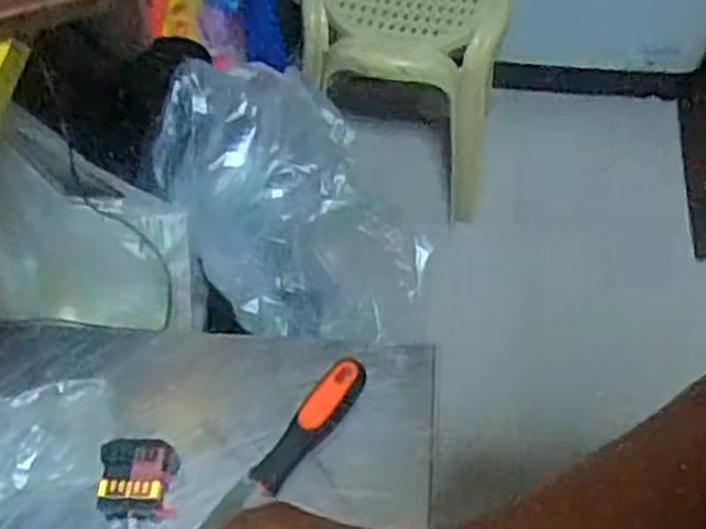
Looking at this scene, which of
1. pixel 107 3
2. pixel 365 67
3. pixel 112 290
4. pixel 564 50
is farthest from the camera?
pixel 564 50

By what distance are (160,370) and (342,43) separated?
2.291 feet

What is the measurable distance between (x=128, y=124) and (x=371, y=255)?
261mm

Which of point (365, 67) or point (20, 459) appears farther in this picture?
point (365, 67)

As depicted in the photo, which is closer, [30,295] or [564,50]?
[30,295]

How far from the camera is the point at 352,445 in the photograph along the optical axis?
603mm

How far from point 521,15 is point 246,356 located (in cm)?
81.1

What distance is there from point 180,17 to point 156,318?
40.7 centimetres

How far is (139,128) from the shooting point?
0.794m

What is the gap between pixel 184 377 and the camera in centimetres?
62.8

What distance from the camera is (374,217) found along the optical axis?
0.855 meters

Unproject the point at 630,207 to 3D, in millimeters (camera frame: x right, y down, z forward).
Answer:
(547, -112, 1643)

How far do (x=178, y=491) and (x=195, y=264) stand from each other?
26.4 centimetres

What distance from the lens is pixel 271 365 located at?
0.635 metres

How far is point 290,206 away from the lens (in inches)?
33.03

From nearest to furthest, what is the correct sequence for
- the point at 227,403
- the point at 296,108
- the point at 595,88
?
1. the point at 227,403
2. the point at 296,108
3. the point at 595,88

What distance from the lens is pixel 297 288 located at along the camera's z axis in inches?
34.54

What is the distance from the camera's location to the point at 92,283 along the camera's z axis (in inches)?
28.31

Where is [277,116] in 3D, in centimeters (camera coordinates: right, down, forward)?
(-7.4, -14.7, 84.7)

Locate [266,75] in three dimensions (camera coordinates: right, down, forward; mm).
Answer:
(-85, -187, 847)

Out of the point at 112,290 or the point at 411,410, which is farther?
the point at 112,290

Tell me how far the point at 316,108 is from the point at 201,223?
20.8 centimetres

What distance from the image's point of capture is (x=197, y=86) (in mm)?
797
